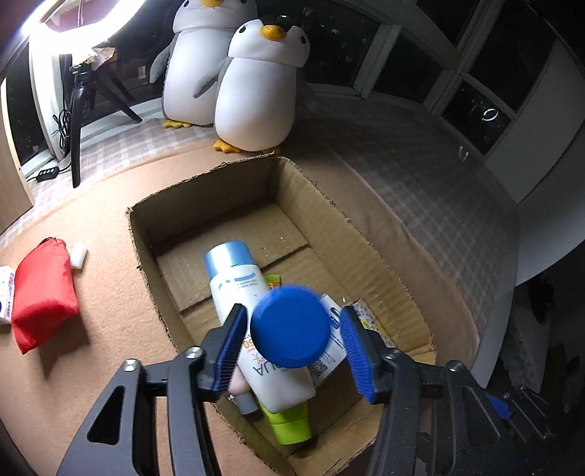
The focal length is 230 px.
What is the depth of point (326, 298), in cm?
21.5
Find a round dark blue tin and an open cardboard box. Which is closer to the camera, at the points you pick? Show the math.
Round dark blue tin: pixel (291, 328), depth: about 11.2 cm
Open cardboard box: pixel (300, 190), depth: about 22.9 cm
Comparison: 11.2 < 22.9
Answer: round dark blue tin
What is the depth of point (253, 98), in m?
0.233
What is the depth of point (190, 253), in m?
0.208
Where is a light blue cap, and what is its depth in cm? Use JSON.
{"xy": [228, 257], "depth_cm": 18.2}
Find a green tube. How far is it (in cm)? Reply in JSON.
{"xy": [289, 425], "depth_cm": 12.7}
